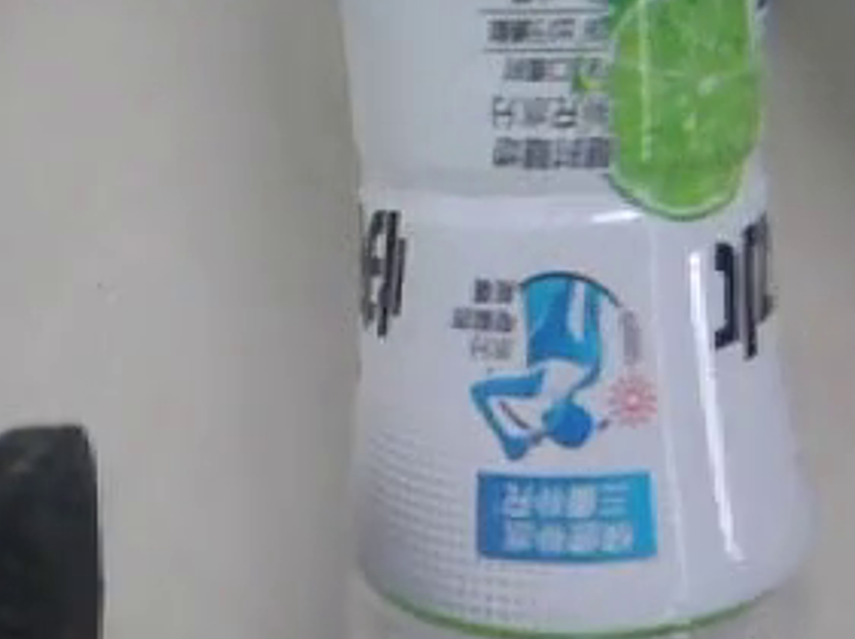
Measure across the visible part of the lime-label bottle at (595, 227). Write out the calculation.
True span ≈ 5.6 cm
Opposite edges: (359, 240), (769, 218)
Span in the image = √((769 − 359)² + (240 − 218)²) = 411 px
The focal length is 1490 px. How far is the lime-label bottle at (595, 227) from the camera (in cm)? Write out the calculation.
Depth = focal length × true span / span in the image = 1490 × 5.6 / 411 = 20.3 cm
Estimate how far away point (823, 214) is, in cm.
25.2
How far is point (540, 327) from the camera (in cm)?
19.0
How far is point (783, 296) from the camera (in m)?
0.254
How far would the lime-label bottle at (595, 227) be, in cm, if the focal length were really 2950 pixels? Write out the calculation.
Depth = focal length × true span / span in the image = 2950 × 5.6 / 411 = 40.2 cm
